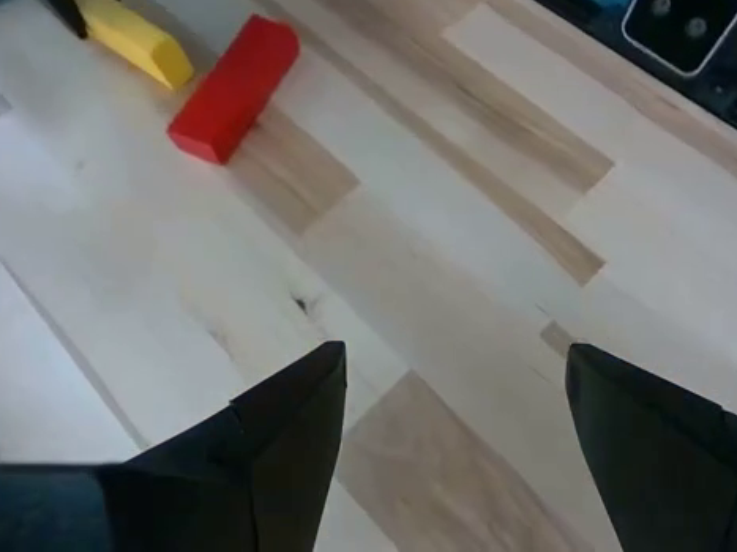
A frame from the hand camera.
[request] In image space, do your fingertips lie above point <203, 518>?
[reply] yes
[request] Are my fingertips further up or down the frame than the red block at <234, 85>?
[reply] down
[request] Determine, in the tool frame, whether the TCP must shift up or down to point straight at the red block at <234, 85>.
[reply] up
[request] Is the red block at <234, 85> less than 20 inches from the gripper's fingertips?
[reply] yes
